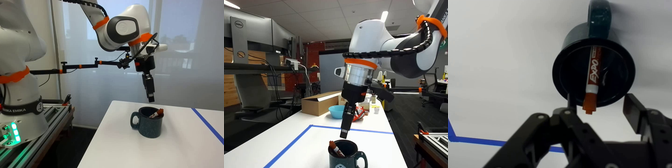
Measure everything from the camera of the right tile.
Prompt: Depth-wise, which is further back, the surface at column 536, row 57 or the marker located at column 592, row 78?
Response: surface at column 536, row 57

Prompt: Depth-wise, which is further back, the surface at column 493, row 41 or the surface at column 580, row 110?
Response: surface at column 580, row 110

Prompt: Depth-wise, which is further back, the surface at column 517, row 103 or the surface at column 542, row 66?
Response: surface at column 517, row 103

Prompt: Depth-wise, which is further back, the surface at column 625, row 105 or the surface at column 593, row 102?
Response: surface at column 593, row 102

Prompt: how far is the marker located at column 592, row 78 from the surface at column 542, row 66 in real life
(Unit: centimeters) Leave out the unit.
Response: 12.1

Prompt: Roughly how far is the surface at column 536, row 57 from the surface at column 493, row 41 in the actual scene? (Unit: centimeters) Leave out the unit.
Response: 7.8

